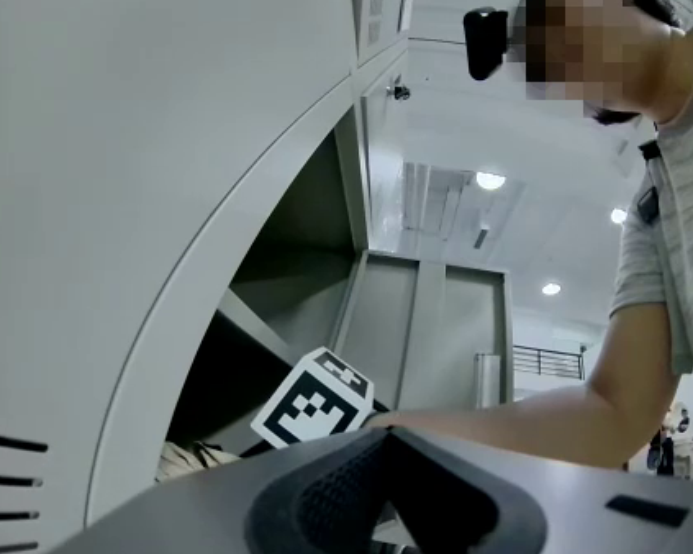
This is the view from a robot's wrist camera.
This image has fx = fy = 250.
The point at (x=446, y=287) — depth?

That's 36.6cm.

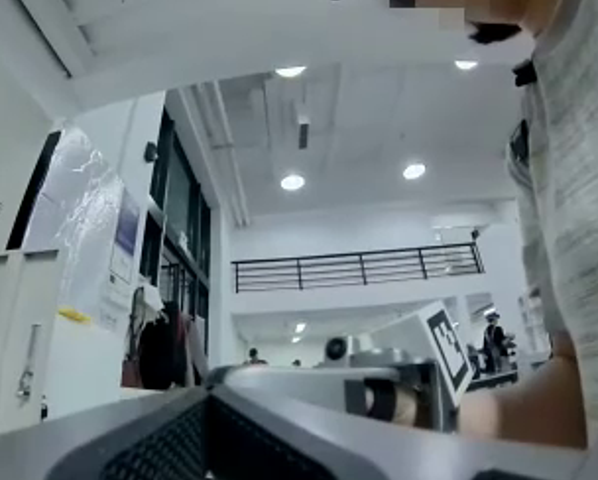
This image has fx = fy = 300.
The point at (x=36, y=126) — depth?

That's 56.3cm.

